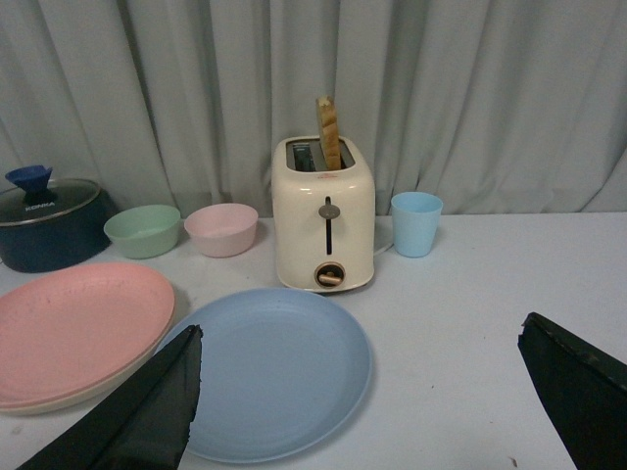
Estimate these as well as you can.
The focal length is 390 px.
What is the distance between the camera and the surface at (400, 407)? Tell me briefly. 37.8 centimeters, roughly.
Tell me how far into the scene the surface at (395, 448) sits, measured from the camera. Answer in a sentence. I'd estimate 34.2 centimeters.
Check the photo: how much farther is the surface at (239, 37) than the surface at (338, 212)? Tell me briefly. 9.5 centimeters, approximately.
The surface at (433, 55) or the surface at (605, 166): which one is nearer the camera? Answer in a sentence. It looks like the surface at (433, 55) is nearer.
Range to the surface at (179, 219)? Answer in a sentence. It's about 63.9 centimeters away.
